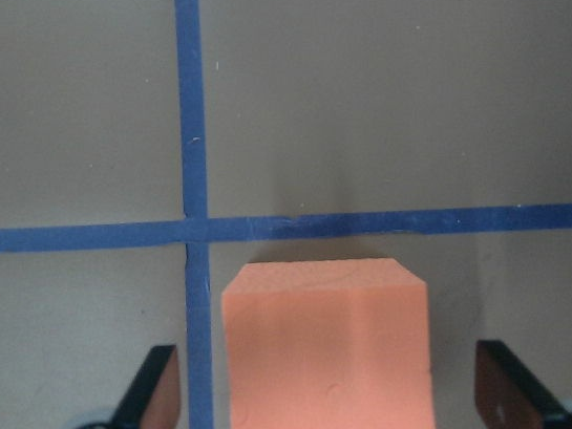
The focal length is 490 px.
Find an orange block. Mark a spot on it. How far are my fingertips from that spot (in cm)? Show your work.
Where the fingertips would meet: at (324, 354), depth ~ 16.0 cm
Orange block: at (329, 350), depth ~ 13.6 cm
Forward = object depth - fingertip depth = 13.6 - 16.0 = -2.4 cm
Right of the fingertips ~ -0.1 cm
Down from the fingertips ~ -1.0 cm
Total distance = sqrt(forward**2 + right**2 + down**2) = sqrt((-2.4)**2 + (-0.1)**2 + (-1.0)**2) = 2.6 cm
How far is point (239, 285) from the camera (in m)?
0.150
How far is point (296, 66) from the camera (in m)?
0.197
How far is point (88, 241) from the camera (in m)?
0.199
